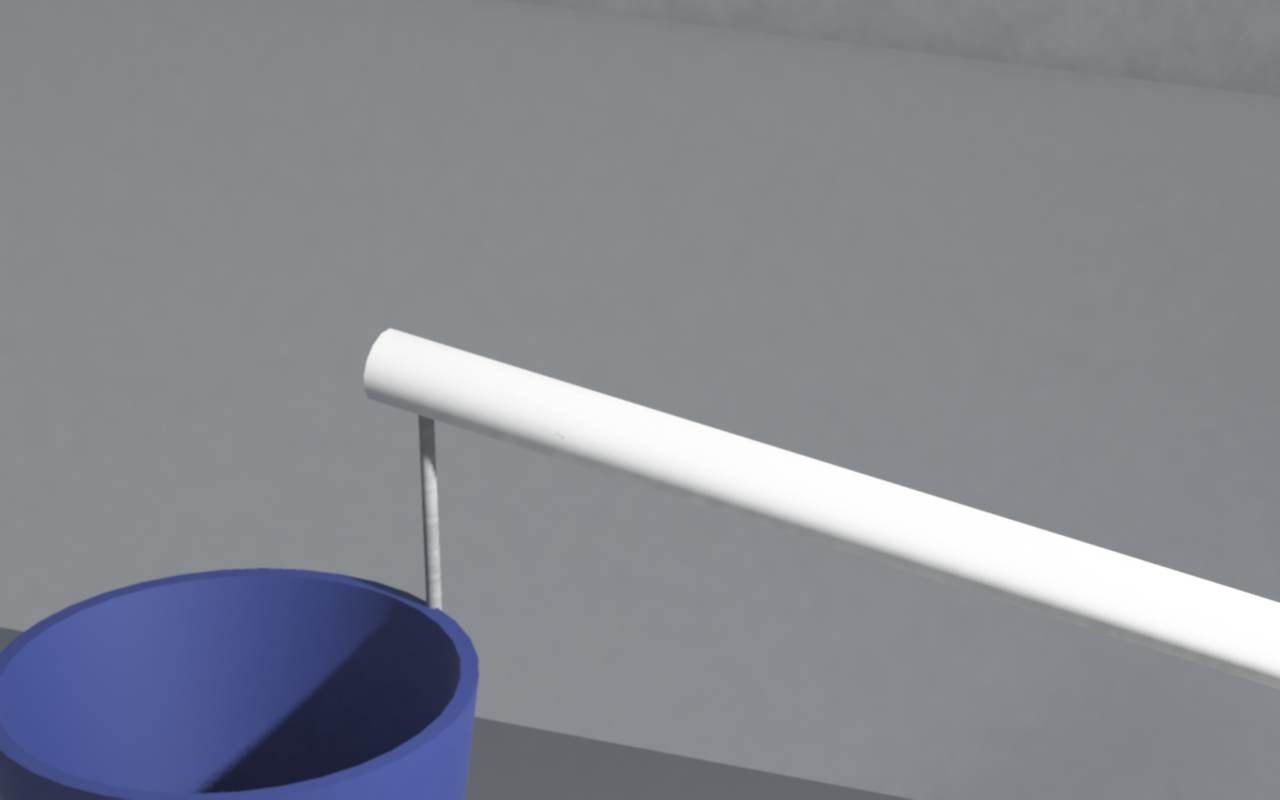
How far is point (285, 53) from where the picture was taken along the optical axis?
4.239m

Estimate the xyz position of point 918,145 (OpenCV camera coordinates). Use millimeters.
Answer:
(325, -297, 3867)

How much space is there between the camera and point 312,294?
3.448 m

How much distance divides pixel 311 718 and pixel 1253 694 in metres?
2.104

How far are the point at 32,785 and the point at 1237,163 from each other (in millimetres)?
3380

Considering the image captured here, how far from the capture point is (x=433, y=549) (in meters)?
0.565

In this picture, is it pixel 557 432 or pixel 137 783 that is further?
pixel 137 783

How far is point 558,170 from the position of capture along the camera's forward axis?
3.802m

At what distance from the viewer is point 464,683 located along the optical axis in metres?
0.544

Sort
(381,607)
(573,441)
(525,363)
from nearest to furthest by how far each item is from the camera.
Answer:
(573,441), (381,607), (525,363)

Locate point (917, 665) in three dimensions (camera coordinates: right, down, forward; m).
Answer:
(0.223, 0.214, 2.666)

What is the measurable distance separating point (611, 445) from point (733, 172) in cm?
326.6

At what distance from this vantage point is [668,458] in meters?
0.530

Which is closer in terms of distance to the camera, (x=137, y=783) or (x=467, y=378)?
(x=467, y=378)

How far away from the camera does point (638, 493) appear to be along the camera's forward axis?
297.9 centimetres

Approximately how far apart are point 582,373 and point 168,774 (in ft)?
8.712

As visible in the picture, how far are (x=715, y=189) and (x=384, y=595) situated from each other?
3.174 meters

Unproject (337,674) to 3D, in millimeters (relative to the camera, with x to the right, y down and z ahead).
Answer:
(-53, 48, 583)

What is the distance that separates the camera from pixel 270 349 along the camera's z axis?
130.28 inches

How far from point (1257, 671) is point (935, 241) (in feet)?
10.133

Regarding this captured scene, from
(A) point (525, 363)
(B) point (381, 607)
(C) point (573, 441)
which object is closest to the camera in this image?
(C) point (573, 441)

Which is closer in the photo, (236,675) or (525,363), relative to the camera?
(236,675)

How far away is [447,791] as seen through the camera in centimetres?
53.8
